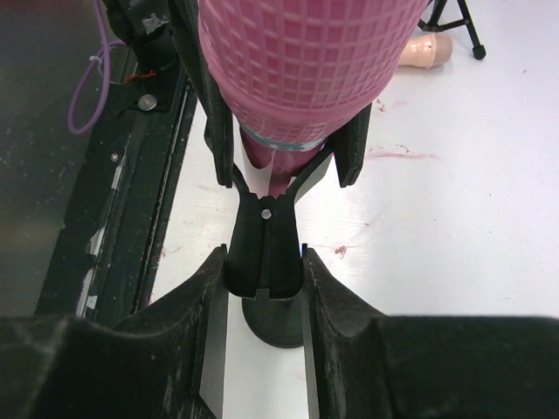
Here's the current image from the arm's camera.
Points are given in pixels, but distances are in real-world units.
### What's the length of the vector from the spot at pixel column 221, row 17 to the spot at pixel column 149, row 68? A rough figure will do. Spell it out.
five hundred fifty-five millimetres

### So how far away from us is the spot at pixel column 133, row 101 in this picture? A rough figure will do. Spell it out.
five hundred thirty-three millimetres

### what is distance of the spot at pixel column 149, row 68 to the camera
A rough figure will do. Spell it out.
five hundred forty-five millimetres

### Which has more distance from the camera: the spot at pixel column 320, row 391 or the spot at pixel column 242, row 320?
the spot at pixel column 242, row 320

